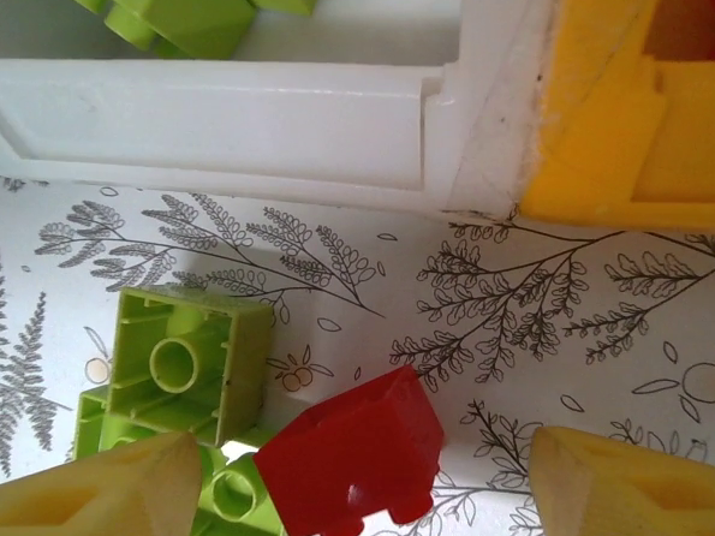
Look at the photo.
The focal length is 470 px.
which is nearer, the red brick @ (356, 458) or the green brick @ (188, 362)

The red brick is nearer.

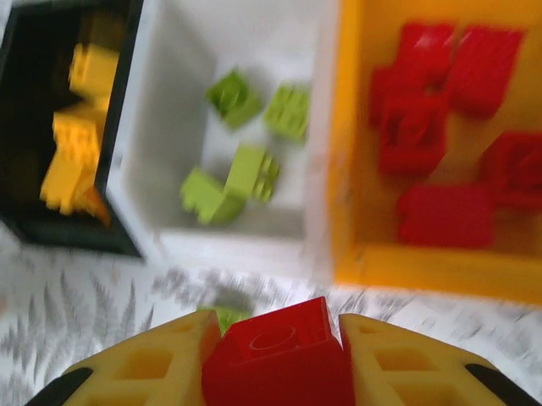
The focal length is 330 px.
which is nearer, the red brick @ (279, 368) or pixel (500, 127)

The red brick @ (279, 368) is nearer.

